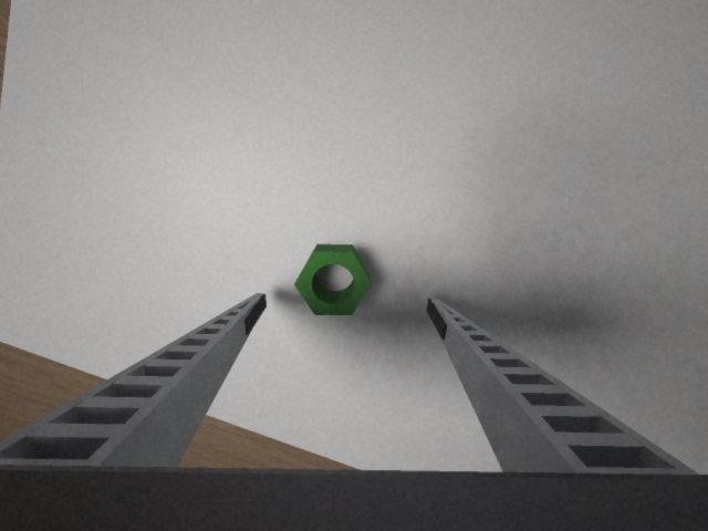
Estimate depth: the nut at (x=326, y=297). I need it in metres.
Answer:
~0.159 metres
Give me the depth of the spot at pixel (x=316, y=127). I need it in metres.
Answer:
~0.143 metres
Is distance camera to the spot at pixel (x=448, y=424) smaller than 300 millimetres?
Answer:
yes
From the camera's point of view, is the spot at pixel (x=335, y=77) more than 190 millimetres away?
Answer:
no
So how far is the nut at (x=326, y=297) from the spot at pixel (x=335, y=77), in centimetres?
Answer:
~12.0 centimetres
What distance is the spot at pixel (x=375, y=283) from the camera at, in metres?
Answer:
~0.170 metres
